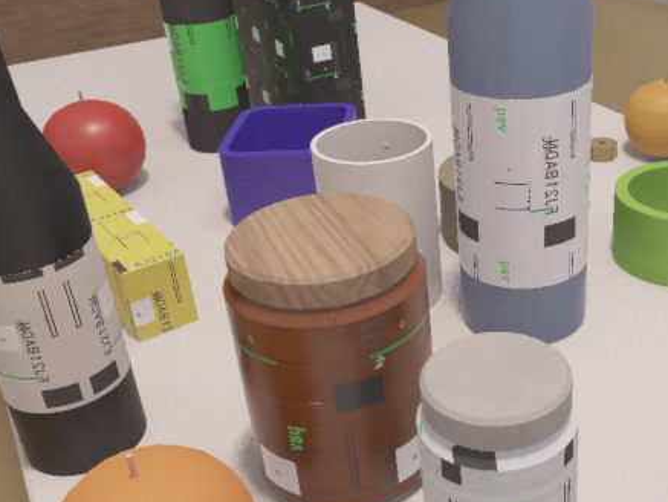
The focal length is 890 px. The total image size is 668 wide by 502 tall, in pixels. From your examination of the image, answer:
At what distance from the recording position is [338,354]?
365mm

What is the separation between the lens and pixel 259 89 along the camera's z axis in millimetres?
870

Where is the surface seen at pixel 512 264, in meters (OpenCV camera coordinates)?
(0.098, 0.007, 0.484)

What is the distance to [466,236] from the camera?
498 millimetres

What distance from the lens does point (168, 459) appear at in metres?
0.352

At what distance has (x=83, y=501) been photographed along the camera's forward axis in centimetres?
34.1

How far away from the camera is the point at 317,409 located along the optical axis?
1.243 feet

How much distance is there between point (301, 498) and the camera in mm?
409

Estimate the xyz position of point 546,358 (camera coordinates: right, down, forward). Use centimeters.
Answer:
(7.9, 4.0, 32.6)

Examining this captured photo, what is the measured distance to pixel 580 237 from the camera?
48.8cm

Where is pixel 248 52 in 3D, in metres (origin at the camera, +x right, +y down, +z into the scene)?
(-0.079, -0.187, 0.867)

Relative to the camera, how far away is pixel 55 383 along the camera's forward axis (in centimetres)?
43.7
